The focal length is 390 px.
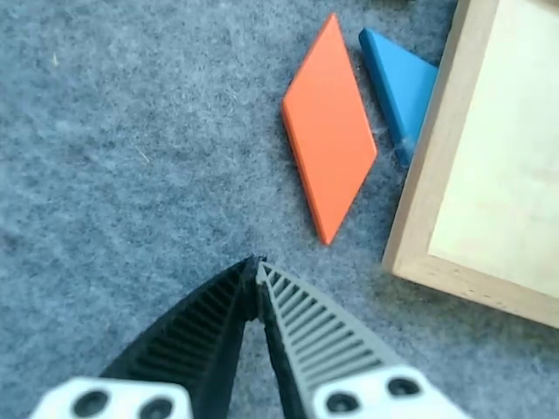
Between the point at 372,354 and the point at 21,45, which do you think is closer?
the point at 372,354

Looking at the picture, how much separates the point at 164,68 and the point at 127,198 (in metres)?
0.044

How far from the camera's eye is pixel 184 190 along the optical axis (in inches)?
5.08

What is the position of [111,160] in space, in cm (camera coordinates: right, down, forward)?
(-5.4, -1.7, 12.7)

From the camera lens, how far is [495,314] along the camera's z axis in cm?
14.0

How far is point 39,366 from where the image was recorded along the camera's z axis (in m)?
0.123

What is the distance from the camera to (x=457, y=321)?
0.138 metres

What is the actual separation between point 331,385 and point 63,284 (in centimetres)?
9.4

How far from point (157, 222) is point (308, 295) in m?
0.055

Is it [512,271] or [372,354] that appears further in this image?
[512,271]

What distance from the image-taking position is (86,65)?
127mm

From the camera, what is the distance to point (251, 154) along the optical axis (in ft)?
0.432

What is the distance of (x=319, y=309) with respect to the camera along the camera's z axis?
0.099 m

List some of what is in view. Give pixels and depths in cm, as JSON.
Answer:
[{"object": "orange parallelogram", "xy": [330, 144], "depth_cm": 12.6}, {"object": "blue triangle", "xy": [400, 82], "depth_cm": 13.0}]

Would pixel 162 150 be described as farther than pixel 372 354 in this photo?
Yes

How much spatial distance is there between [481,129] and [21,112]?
0.499 ft

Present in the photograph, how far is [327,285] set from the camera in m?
0.133

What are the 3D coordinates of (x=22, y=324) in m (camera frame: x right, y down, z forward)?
(-0.080, 0.035, 0.123)
